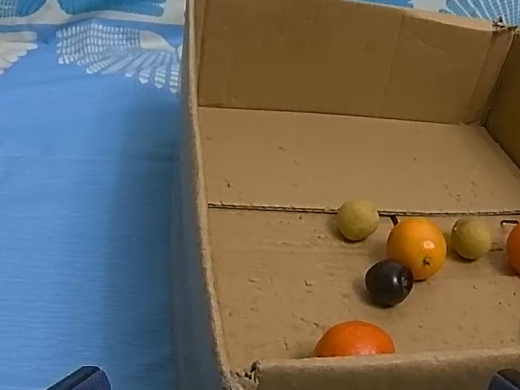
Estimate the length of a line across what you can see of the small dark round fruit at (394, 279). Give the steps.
Actual size ≈ 2.7 cm
Edge pixels: (368, 292), (411, 271)
Apparent size = √((411 - 368)² + (292 - 271)²) = 48 px
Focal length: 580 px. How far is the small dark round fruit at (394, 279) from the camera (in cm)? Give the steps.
Depth = focal length · actual size / apparent size = 580 · 2.7 / 48 = 32.6 cm
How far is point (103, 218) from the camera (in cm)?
38.6
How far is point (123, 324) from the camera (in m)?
0.319
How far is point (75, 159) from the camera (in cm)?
43.1
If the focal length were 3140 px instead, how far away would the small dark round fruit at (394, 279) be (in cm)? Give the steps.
Depth = focal length · actual size / apparent size = 3140 · 2.7 / 48 = 176.6 cm
